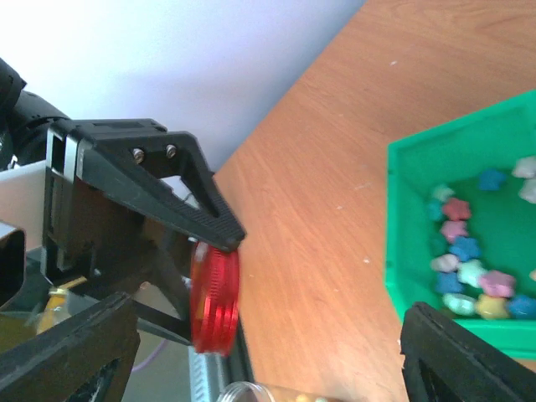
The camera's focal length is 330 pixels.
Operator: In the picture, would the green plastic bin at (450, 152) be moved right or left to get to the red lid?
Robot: left
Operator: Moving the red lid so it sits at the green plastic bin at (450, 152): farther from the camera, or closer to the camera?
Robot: farther
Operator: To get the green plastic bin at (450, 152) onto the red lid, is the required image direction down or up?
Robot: down
